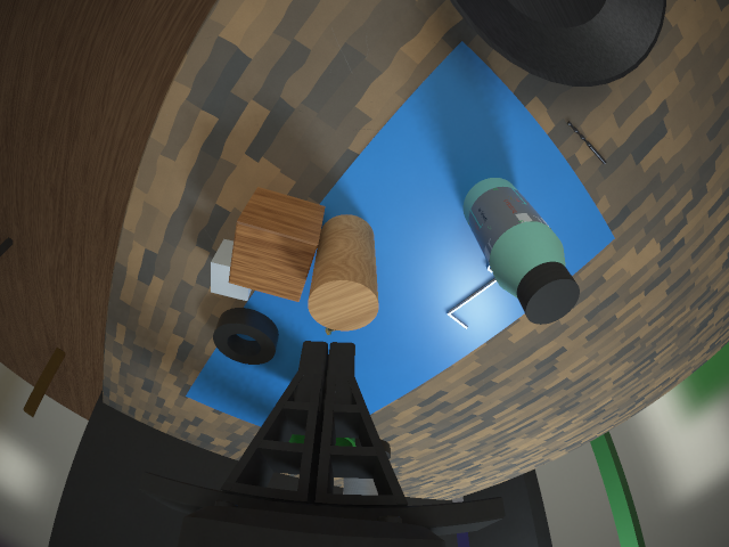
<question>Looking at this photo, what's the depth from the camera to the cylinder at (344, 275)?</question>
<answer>171 millimetres.</answer>
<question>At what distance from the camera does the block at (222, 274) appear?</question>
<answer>217 millimetres.</answer>
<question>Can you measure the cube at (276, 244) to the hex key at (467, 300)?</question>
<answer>168 millimetres.</answer>
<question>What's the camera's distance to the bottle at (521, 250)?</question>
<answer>151 millimetres.</answer>
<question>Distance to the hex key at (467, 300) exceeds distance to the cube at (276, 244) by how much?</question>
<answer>90 millimetres.</answer>
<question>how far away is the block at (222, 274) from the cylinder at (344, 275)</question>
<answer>100 millimetres.</answer>
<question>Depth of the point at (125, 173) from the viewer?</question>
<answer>1055 millimetres.</answer>
